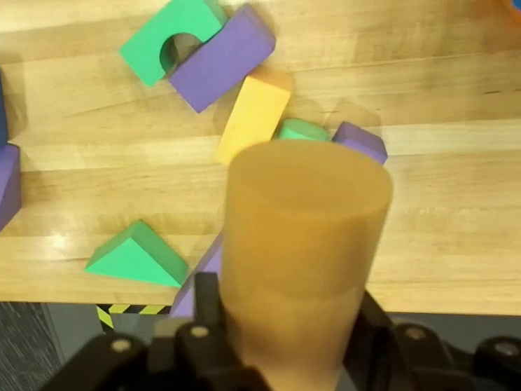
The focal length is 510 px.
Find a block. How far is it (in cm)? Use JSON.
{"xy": [307, 258], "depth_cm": 11.6}
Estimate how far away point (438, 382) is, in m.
0.10
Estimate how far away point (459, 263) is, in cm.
49.4
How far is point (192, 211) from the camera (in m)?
0.51
